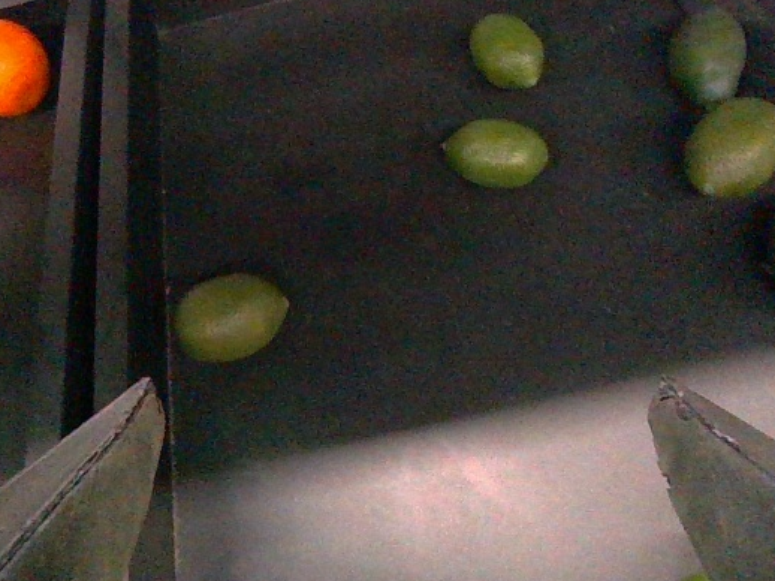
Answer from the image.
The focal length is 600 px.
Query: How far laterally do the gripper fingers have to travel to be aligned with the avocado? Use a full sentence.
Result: The lateral move that lines the hand up with the avocado is 3.5 inches to the left.
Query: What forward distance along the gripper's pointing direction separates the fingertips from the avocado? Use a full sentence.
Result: Moving straight along its axis, the tool tip reaches the level of the avocado after 10.7 inches.
